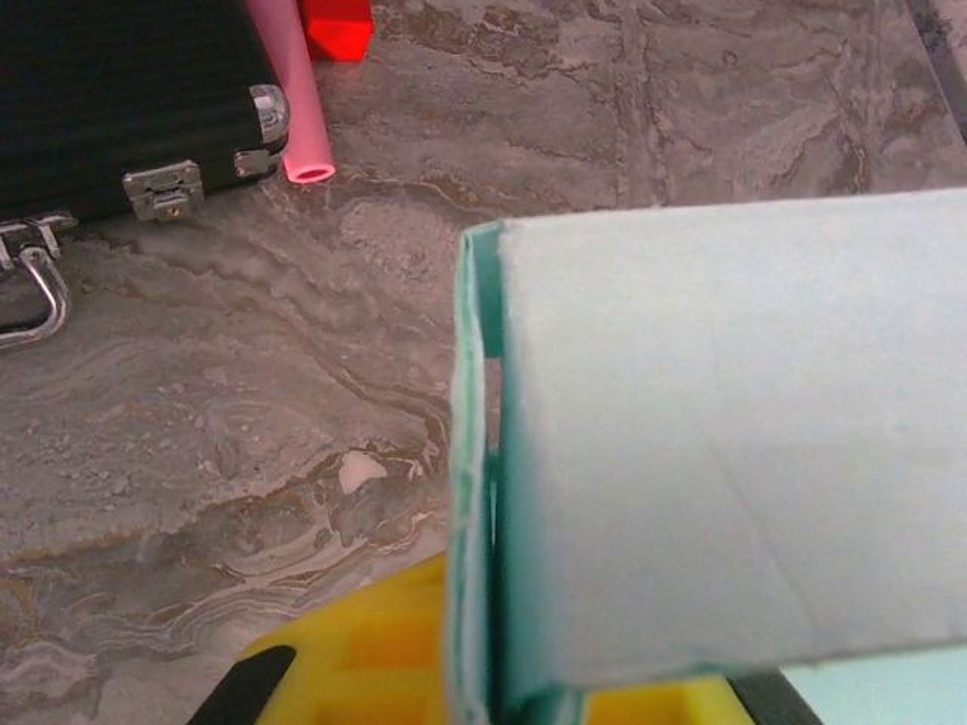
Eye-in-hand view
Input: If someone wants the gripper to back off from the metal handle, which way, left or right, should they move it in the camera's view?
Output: right
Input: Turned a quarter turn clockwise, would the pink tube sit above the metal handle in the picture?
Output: no
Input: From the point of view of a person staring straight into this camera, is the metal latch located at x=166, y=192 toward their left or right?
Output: right
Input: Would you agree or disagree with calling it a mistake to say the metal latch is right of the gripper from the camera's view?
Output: agree
